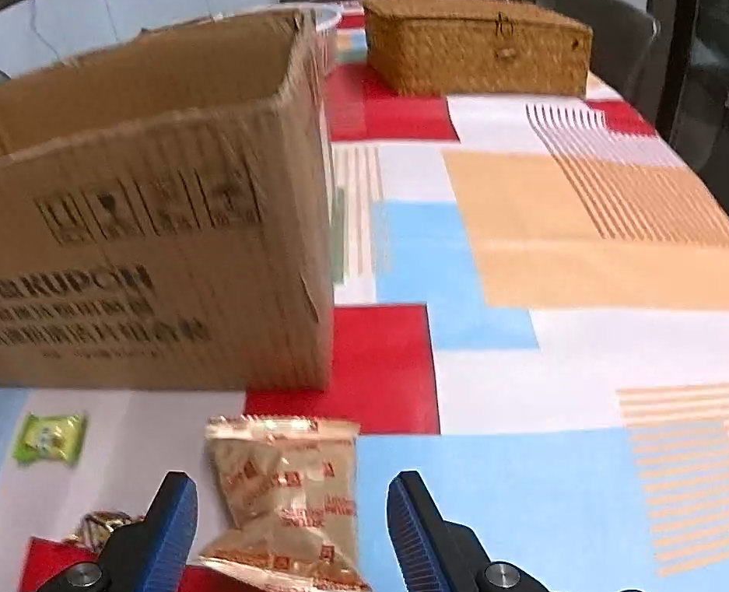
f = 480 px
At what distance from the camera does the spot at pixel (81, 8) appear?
1370 mm
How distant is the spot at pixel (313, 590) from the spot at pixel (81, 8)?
2027 mm
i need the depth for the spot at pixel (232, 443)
188 mm
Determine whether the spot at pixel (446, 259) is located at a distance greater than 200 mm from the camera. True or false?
true
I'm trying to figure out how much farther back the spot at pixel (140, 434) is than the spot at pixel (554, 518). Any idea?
32 mm
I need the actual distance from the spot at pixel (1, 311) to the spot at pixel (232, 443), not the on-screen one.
132 mm
